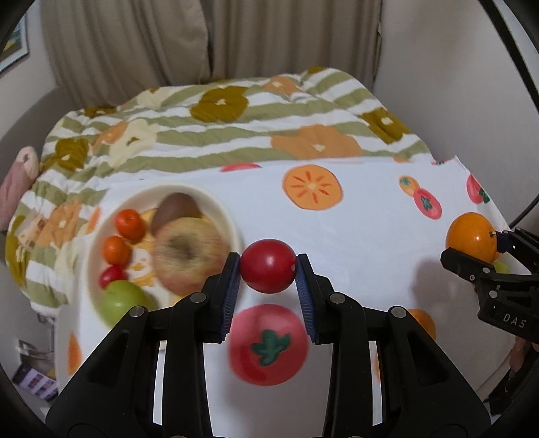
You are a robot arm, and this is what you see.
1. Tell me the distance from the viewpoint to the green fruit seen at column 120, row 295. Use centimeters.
13.9 centimeters
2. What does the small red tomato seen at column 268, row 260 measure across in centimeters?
3.0 centimeters
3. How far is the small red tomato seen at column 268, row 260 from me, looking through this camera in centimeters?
10.4 centimeters
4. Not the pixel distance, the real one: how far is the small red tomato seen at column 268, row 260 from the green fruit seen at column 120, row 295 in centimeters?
14.7 centimeters
